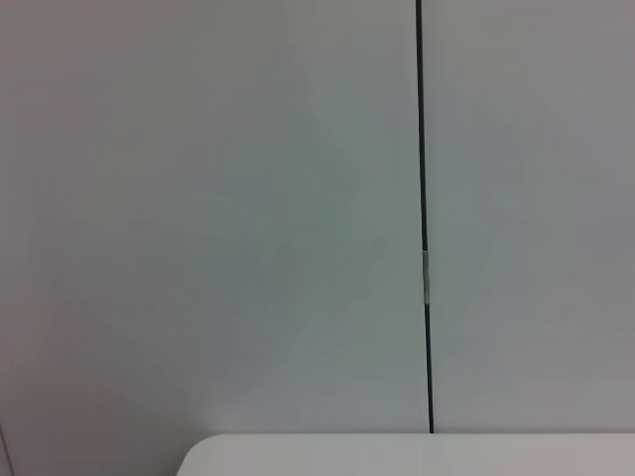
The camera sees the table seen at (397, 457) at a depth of 19.8 inches.
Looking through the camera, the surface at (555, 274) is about 18.6 inches away.
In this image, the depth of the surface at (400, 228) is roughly 18.6 inches.
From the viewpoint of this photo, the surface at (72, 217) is 19.6 inches away.
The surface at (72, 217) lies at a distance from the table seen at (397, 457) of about 13.1 inches.
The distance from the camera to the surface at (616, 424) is 19.9 inches.
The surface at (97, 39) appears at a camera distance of 17.8 inches.
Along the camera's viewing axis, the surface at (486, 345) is 19.6 inches out.
